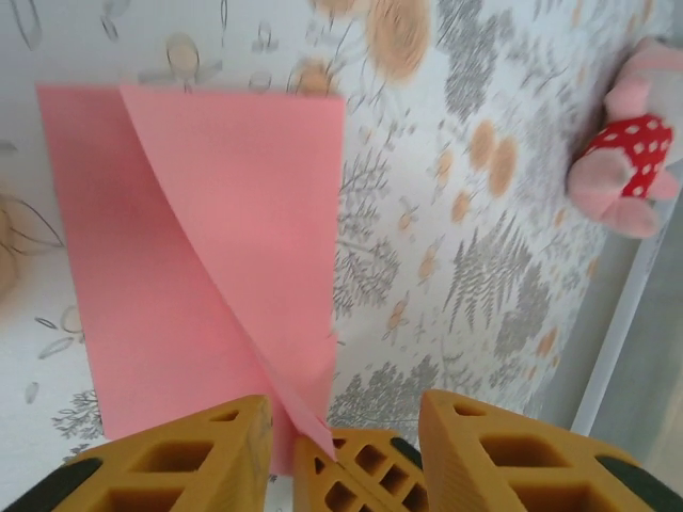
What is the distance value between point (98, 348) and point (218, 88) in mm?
83

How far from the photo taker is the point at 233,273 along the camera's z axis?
145 millimetres

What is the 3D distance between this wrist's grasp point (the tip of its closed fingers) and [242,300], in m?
0.071

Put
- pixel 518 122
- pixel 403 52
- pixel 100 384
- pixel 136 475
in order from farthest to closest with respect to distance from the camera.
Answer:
pixel 518 122 > pixel 403 52 > pixel 100 384 > pixel 136 475

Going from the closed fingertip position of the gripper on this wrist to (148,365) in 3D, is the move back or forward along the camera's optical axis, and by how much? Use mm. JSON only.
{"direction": "forward", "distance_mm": 39}

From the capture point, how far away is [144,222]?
118mm

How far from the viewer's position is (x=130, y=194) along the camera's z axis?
0.113 m

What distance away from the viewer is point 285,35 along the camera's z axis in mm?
134

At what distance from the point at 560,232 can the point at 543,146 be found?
0.472 feet

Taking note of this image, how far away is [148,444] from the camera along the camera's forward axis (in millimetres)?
70

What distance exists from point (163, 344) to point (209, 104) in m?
0.076

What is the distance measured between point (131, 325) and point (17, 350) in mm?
28

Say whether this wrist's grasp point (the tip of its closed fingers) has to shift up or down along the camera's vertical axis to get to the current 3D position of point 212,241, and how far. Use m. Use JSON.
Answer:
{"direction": "up", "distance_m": 0.040}

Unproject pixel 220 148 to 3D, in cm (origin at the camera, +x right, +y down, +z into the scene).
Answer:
(-3.6, -3.3, 12.8)

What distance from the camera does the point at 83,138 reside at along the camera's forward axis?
0.101 metres

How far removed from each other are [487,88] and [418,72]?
0.230 feet

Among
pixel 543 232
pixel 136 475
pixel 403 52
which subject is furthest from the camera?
pixel 543 232

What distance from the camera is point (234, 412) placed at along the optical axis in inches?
3.21

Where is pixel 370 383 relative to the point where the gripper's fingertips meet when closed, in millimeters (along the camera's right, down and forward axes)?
(17, 37, 145)

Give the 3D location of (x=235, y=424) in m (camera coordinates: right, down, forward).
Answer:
(-0.018, 0.030, 0.075)

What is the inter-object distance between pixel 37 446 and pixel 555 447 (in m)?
0.129

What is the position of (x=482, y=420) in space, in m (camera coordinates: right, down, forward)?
(0.026, 0.029, 0.074)

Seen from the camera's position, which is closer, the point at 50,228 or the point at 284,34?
the point at 50,228

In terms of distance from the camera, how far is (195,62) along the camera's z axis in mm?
116

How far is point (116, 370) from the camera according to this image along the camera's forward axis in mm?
125

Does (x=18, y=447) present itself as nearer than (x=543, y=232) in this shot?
Yes

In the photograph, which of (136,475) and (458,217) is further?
(458,217)
